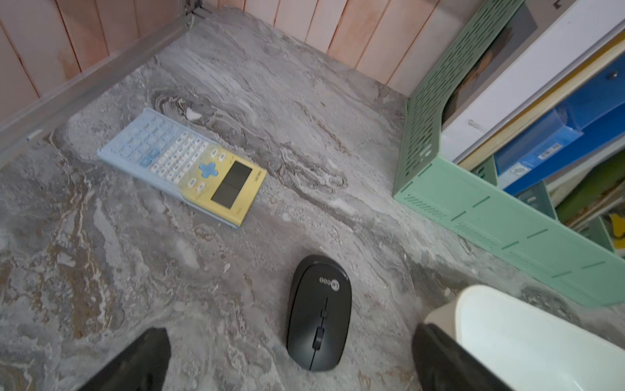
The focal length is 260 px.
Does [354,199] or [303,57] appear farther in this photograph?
[303,57]

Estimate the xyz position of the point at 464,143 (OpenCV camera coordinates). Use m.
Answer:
(0.186, -0.061, 0.339)

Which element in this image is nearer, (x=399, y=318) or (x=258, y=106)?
(x=399, y=318)

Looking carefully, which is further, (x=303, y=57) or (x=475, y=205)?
(x=303, y=57)

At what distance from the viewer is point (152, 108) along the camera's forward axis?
0.312 meters

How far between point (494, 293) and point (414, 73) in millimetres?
395

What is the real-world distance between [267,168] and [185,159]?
3.85 inches

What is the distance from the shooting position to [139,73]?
0.332 metres

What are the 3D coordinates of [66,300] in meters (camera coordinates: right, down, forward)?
(-0.196, 0.078, 0.193)

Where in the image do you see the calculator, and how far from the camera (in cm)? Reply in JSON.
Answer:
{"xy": [183, 166], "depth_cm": 27.0}

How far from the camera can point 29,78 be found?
0.944ft

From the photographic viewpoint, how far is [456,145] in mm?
345

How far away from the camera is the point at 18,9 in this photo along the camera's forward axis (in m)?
0.249

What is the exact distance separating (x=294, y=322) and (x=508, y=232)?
0.981ft

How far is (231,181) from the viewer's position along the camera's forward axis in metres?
0.283

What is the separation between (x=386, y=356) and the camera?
267 mm

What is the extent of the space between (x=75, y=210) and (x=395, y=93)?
53.7cm

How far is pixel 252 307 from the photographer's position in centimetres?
24.2
